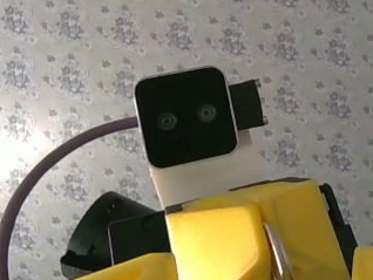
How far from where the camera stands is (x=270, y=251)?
0.117 meters

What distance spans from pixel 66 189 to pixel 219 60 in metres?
0.325

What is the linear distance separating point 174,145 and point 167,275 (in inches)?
4.75

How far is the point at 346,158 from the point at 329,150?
3.3 cm

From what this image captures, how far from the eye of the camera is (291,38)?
725mm

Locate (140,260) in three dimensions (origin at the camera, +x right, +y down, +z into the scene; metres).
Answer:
(-0.008, 0.023, 0.091)

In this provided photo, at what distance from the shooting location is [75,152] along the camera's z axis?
78.0 centimetres

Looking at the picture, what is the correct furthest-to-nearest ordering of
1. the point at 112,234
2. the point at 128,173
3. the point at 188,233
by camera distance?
the point at 128,173
the point at 112,234
the point at 188,233

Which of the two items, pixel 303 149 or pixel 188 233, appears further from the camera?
pixel 303 149

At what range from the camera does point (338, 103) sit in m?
0.729

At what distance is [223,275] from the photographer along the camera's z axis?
0.406 ft

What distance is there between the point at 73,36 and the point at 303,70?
0.375m

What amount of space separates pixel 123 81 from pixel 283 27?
0.274 metres

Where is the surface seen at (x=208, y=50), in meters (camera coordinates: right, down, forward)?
(0.036, -0.145, 0.741)

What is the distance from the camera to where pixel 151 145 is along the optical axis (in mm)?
207

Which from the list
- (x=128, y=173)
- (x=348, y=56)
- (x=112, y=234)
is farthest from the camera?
(x=128, y=173)

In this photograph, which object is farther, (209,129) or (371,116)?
(371,116)

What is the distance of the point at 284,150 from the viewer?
0.747 m

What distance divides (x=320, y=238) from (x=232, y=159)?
83 millimetres

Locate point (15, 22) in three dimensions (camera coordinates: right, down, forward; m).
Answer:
(-0.270, -0.189, 0.764)

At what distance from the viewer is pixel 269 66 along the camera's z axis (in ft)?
2.409

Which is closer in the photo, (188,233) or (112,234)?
(188,233)

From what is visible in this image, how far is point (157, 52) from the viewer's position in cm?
74.9
